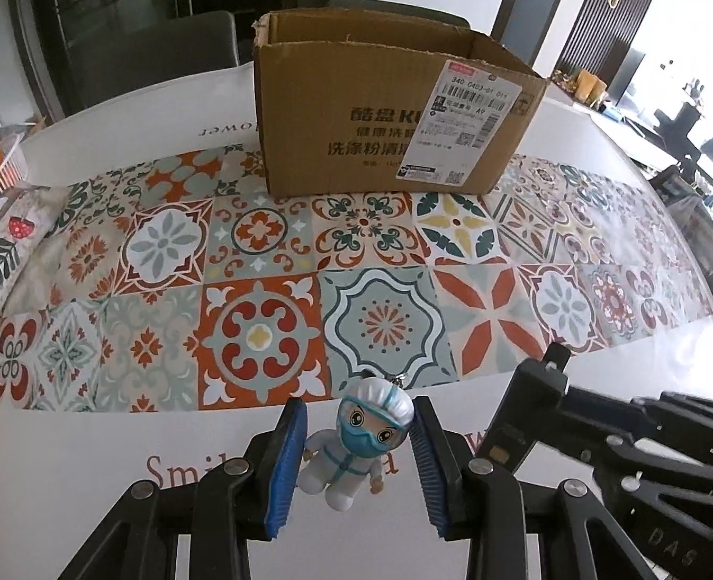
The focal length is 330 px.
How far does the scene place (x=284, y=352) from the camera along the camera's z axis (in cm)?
22.1

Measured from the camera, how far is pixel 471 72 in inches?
7.71

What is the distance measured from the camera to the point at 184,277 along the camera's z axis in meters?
0.243

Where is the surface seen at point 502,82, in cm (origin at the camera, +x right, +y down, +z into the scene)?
(11.4, -16.9, 20.3)

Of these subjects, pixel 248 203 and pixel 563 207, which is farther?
pixel 563 207

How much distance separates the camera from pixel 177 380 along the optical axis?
7.89 inches

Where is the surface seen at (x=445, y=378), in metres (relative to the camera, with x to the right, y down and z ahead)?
(0.065, 0.063, 0.223)

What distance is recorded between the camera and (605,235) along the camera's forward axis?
1.124ft

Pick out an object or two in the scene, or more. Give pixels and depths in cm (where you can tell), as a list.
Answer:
- tiled-pattern cloth (372,261): 26.8 cm
- open cardboard box (393,113): 22.8 cm
- small white figurine keychain (356,455): 9.7 cm
- white basket (7,166)

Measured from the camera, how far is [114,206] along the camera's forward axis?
279 millimetres

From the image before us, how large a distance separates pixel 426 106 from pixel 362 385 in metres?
0.221

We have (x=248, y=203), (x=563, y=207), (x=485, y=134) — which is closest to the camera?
(x=485, y=134)

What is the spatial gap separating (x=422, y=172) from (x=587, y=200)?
0.287 meters

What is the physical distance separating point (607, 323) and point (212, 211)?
0.414 meters

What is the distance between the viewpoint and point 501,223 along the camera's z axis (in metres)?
0.314

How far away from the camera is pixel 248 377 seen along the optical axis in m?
0.209

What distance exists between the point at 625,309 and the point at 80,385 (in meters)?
0.551

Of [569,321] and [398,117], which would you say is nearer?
[398,117]
